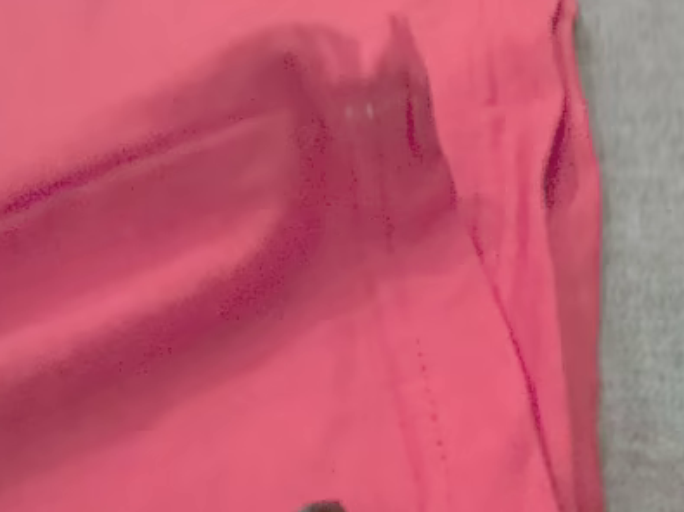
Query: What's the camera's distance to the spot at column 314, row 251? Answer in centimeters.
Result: about 13.6 centimeters
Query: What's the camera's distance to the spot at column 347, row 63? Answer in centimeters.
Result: about 13.4 centimeters
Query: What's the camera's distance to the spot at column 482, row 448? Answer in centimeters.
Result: about 10.5 centimeters
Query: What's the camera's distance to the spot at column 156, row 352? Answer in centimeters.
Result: about 13.2 centimeters
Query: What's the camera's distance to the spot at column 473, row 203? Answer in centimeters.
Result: about 13.8 centimeters
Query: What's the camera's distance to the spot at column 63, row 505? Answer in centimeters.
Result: about 11.9 centimeters
